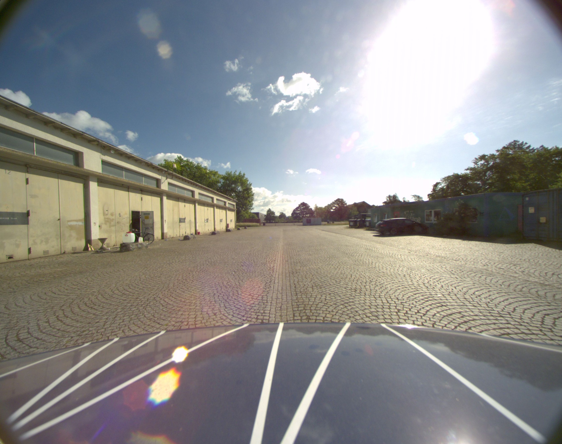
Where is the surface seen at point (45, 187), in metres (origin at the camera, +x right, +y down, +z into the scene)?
(-9.70, -1.49, 8.09)

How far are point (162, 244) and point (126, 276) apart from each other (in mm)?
8411

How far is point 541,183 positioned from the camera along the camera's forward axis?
46329 mm

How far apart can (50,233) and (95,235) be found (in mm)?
1788

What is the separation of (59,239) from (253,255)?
8362 mm

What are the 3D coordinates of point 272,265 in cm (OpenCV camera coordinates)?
(-36, 154, 736)

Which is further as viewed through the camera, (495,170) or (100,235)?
(495,170)

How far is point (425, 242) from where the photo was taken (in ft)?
43.9

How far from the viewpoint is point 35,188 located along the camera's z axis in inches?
306

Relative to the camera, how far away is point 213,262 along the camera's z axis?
789 cm

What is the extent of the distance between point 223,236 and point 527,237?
21.4 meters

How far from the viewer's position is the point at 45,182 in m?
8.10

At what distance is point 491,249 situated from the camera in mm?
9943

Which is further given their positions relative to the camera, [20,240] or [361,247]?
[361,247]

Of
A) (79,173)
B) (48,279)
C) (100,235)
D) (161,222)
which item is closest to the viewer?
(48,279)

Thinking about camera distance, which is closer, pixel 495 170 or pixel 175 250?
pixel 175 250

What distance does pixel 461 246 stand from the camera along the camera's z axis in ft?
36.5

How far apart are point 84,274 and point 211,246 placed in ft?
22.3

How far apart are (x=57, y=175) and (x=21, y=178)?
1.23 meters

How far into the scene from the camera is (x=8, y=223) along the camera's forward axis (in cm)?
699

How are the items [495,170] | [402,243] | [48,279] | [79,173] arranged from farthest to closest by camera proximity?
[495,170] → [402,243] → [79,173] → [48,279]

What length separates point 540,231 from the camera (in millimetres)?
10322

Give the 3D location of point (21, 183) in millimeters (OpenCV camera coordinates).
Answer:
(-9726, -1537, 7372)
